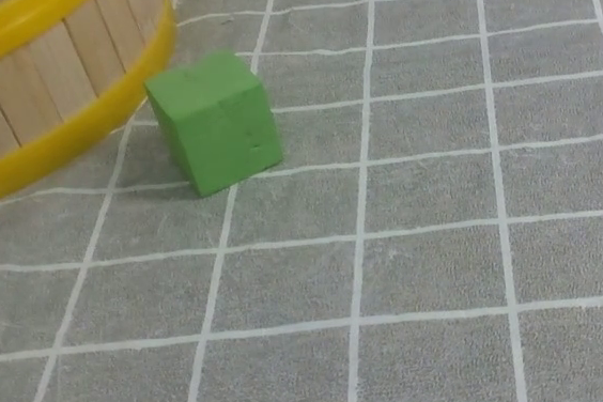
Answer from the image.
Q: How much jaw opening does the green cube at (209,98) require?
(A) 3.8 centimetres
(B) 2.0 centimetres
A: A
